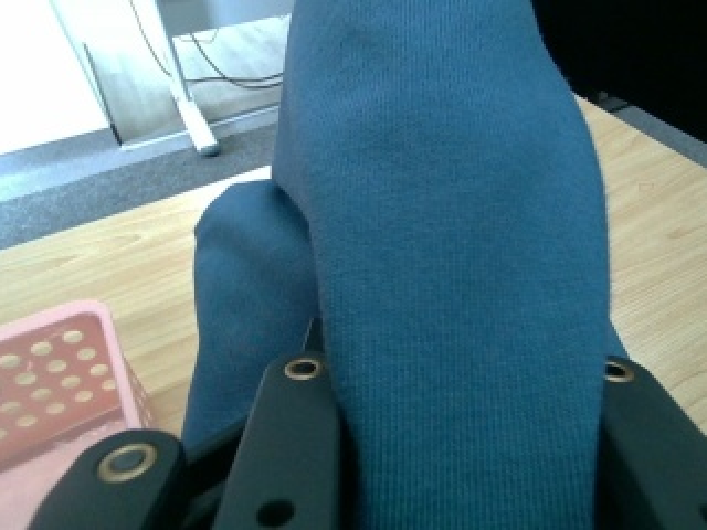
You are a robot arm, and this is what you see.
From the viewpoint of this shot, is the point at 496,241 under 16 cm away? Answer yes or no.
Yes.
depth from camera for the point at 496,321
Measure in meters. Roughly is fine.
I'd say 0.07 m.
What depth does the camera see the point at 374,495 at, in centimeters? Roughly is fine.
Roughly 6 cm.
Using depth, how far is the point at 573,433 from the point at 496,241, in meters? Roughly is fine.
About 0.03 m apart.
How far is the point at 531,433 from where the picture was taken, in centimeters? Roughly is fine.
6 cm, roughly.
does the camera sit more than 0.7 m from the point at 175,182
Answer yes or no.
Yes.
